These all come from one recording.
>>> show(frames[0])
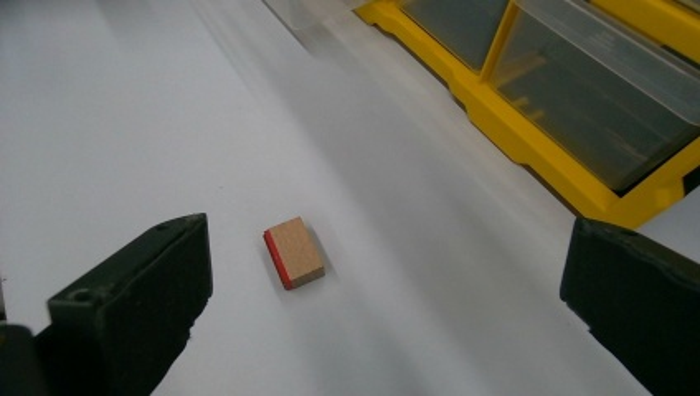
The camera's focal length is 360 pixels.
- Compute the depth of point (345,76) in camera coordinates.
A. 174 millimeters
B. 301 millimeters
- B
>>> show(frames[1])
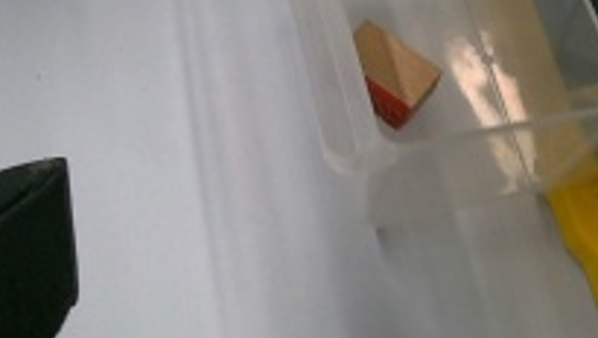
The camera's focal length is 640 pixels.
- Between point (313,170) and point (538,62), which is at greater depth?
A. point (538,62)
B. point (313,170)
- B
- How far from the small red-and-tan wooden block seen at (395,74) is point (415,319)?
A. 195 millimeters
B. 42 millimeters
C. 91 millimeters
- C
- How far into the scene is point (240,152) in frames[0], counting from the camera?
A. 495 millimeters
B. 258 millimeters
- B
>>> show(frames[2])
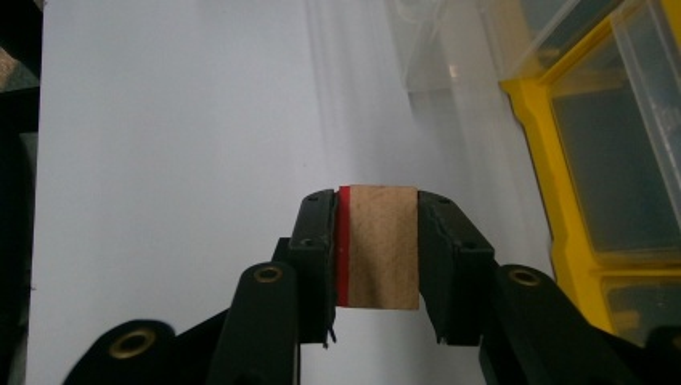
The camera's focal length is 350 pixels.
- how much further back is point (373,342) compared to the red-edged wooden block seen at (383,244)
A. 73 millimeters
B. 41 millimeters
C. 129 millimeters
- C
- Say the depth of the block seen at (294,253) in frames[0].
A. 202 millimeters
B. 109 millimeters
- A
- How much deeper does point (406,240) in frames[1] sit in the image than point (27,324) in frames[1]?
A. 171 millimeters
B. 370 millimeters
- A
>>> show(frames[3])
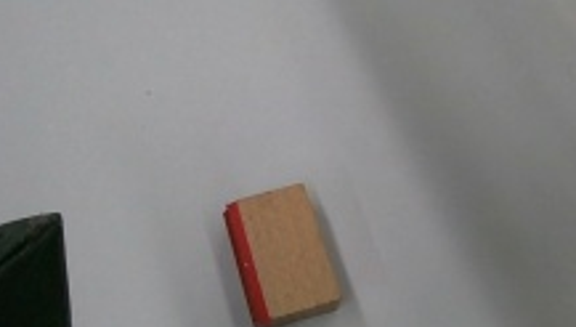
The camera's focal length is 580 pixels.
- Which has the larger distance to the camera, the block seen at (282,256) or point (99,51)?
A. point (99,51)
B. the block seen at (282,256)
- A
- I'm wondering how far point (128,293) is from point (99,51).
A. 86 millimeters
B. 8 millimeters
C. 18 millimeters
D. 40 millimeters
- A
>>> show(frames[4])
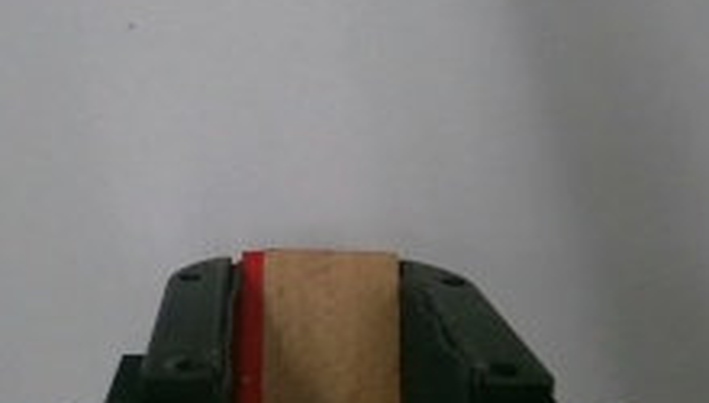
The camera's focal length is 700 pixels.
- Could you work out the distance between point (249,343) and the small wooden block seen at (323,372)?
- 9 millimeters
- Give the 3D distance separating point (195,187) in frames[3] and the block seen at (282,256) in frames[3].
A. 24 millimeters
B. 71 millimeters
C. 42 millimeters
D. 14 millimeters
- C
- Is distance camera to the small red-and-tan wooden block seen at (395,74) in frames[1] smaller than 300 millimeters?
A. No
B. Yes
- B
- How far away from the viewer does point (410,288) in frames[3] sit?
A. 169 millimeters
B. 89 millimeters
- A
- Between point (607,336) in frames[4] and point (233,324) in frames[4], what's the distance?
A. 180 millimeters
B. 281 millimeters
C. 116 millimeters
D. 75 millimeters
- D
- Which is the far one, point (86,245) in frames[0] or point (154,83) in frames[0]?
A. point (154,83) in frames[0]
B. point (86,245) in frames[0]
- A
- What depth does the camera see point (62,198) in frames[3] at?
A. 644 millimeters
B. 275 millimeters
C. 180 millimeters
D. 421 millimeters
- C
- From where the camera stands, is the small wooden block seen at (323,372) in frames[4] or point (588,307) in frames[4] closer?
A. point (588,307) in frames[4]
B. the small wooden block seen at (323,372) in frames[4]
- B
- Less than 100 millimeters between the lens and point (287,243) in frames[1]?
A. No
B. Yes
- A
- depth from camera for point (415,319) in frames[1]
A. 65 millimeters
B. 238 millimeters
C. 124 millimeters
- B
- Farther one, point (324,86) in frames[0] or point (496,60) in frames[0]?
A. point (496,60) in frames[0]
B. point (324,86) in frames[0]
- B
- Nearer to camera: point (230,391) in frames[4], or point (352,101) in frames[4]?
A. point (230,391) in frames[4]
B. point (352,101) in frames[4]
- A
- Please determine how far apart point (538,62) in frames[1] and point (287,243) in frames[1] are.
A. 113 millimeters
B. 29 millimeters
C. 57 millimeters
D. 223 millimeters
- A
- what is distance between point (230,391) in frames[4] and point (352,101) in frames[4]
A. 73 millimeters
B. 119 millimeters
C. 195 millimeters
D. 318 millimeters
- A
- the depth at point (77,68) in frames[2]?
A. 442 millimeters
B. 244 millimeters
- B
